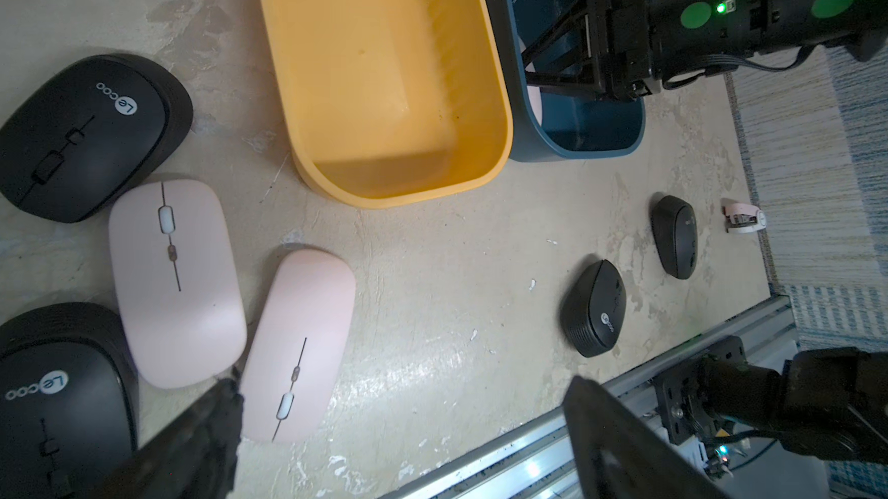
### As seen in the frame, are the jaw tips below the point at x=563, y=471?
no

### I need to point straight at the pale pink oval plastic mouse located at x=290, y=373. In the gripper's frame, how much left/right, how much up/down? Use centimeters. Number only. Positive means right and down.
[-8, 9]

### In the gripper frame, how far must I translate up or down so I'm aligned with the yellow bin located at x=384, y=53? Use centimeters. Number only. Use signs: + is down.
-6

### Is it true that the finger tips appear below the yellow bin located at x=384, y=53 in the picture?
yes

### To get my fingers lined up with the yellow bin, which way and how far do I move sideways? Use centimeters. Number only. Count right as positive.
-2

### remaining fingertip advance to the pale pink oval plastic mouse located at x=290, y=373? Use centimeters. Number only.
8

